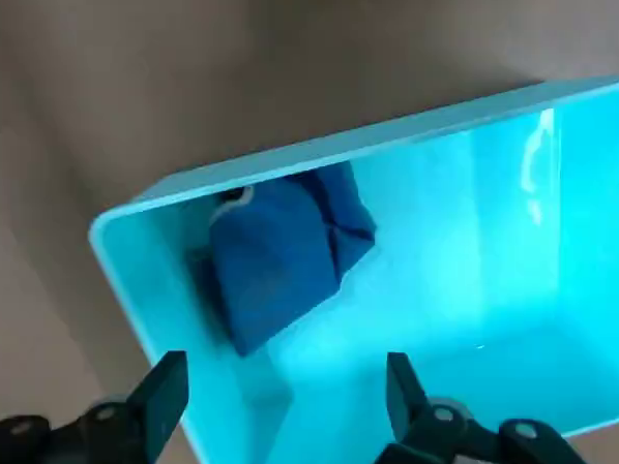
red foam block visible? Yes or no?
no
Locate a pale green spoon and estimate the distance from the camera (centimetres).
not in this picture
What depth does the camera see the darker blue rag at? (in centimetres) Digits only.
27.3
